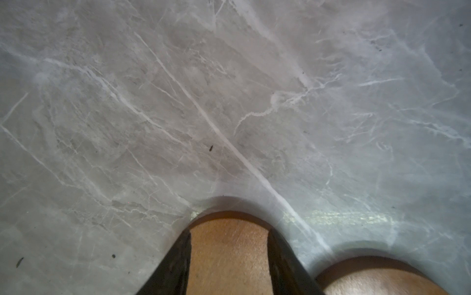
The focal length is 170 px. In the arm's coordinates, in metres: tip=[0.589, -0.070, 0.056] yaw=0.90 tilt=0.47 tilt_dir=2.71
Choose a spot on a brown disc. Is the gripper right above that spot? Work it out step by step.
Brown disc: pixel (229, 255)
Spot straight below the gripper: (232, 218)
Gap right in the picture ~ -0.002 m
Gap up in the picture ~ -0.026 m
Picture right, in the arm's axes = (cos(yaw), sin(yaw)) = (cos(0.90), sin(0.90)) = (0.622, 0.783)
Picture up, in the arm's axes = (-sin(yaw), cos(yaw)) = (-0.783, 0.622)
Move = gap right * picture right + gap up * picture up = -0.002 * (0.622, 0.783) + (-0.026) * (-0.783, 0.622) = (0.019, -0.018) m
New position = tip + move = (0.589, -0.070) + (0.019, -0.018) = (0.608, -0.088) m
Distance to move = sqrt(0.019**2 + (-0.018)**2) = 0.026 m
Lined up (within 0.02 m)? 0.026 >= 0.02, so no
